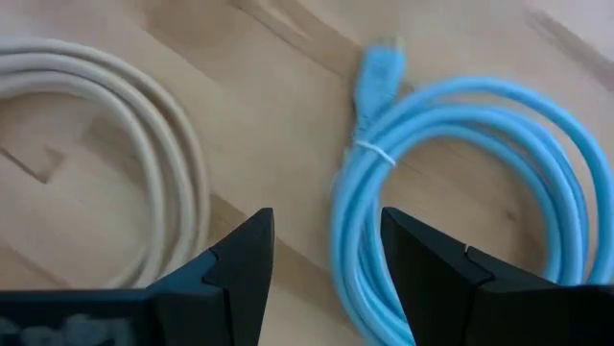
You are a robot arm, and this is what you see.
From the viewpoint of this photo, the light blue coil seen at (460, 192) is 15 cm away.
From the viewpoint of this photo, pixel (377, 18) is 15 cm away.
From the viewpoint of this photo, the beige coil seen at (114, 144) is 15 cm away.
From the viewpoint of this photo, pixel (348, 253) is 14 cm away.
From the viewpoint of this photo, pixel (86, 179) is 15 cm away.
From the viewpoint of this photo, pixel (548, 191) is 15 cm away.
